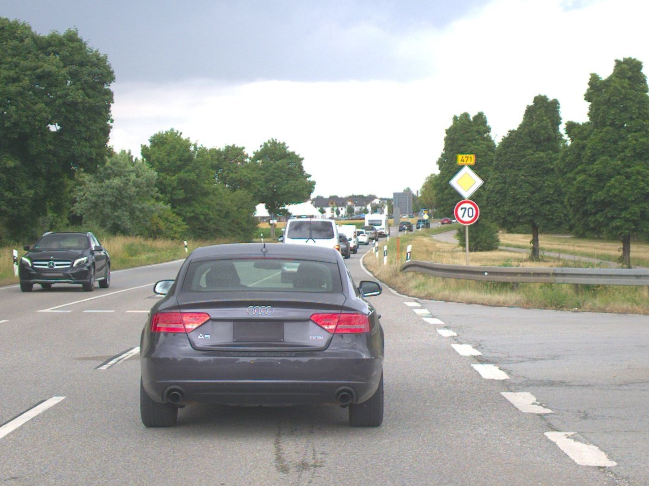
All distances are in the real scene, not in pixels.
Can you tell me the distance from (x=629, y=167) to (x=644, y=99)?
140 inches

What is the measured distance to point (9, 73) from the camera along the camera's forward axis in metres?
60.7

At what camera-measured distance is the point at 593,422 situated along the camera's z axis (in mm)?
12222

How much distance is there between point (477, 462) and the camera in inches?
393

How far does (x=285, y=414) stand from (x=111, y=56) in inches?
2125

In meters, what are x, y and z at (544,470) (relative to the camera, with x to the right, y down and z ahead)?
(1.37, 1.41, 9.54)

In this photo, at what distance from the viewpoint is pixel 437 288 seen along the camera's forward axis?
35.1 metres

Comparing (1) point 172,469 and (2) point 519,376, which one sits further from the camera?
(2) point 519,376

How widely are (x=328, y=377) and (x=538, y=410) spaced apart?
3.16m

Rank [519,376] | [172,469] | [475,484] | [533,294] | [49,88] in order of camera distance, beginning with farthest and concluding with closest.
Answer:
[49,88], [533,294], [519,376], [172,469], [475,484]

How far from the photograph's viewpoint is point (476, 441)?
36.0 feet

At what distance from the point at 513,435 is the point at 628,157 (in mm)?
63805

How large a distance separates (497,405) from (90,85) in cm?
5006

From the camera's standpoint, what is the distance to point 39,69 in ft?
198

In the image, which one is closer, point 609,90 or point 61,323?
point 61,323

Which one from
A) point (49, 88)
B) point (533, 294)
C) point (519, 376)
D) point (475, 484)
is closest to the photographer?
point (475, 484)

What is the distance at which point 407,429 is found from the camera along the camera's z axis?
456 inches

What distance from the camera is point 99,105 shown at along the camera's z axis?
203 feet

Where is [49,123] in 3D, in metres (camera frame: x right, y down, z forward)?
(-10.72, -4.65, 59.71)

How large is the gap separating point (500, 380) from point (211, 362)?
581 centimetres

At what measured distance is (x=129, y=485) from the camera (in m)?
9.02

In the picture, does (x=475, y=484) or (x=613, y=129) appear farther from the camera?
(x=613, y=129)

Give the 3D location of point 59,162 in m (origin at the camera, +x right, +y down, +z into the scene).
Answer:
(-10.65, -3.24, 61.49)
